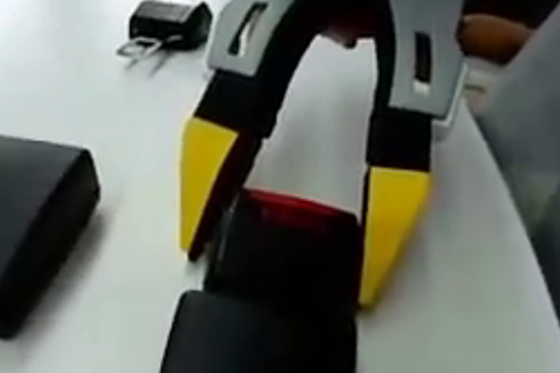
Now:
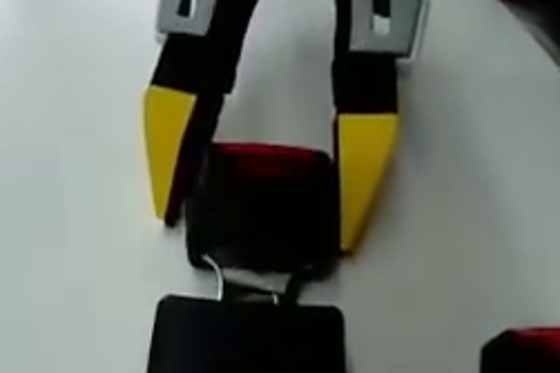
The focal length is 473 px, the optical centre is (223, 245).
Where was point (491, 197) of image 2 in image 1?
[307, 139]
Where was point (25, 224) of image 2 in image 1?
out of view
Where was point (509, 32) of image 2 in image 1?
hidden
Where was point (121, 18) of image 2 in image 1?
[78, 11]
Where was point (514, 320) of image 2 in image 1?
hidden
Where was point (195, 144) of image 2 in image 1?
moved
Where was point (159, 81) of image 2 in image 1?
moved
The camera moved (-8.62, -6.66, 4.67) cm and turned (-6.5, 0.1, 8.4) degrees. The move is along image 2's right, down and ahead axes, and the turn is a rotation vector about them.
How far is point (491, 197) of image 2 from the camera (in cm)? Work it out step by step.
In image 1: (307, 139)
Lens distortion: too large to triangulate
Depth by eye: about 18.6 cm
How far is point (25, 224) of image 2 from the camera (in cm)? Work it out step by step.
In image 1: out of view, so can't triangulate
Depth by eye: about 18.2 cm
